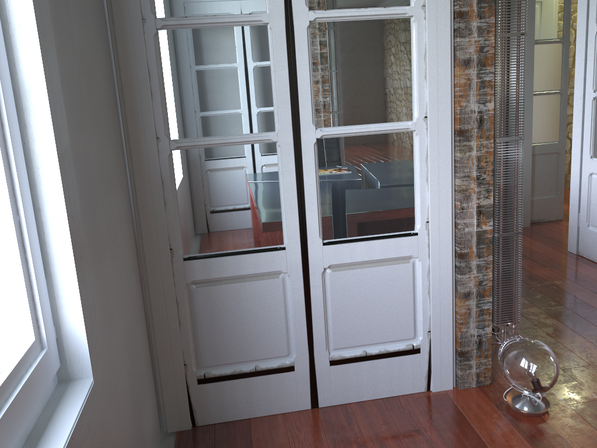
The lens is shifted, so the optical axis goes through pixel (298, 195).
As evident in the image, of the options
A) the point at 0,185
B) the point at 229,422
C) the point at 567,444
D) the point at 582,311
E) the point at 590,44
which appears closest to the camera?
the point at 0,185

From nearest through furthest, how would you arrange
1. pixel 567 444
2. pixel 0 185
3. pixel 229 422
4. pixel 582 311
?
pixel 0 185 < pixel 567 444 < pixel 229 422 < pixel 582 311

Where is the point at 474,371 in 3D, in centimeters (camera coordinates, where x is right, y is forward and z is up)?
(77, 226, -77)

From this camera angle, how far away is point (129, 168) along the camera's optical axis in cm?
190

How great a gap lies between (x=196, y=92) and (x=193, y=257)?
630 mm

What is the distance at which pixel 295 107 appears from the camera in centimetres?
195

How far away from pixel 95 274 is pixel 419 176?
1.28 metres

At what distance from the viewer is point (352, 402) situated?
222cm

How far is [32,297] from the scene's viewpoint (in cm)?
113

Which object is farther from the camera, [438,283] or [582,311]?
[582,311]

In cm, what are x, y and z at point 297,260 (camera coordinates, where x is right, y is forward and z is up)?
(-1, 206, -26)

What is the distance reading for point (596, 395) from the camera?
7.09 feet

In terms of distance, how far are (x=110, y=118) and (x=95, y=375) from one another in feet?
2.78

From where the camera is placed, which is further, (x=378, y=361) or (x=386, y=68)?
(x=378, y=361)

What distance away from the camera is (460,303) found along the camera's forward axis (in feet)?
7.17

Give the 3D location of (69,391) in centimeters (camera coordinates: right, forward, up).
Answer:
(-53, 120, -46)

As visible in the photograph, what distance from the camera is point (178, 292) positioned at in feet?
6.61

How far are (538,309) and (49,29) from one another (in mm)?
2866

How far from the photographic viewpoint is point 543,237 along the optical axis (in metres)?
4.28

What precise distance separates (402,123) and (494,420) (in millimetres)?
1232

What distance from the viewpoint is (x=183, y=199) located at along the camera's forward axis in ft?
6.45

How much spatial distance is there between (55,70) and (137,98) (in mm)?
689

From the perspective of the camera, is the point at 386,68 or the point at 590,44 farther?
the point at 590,44
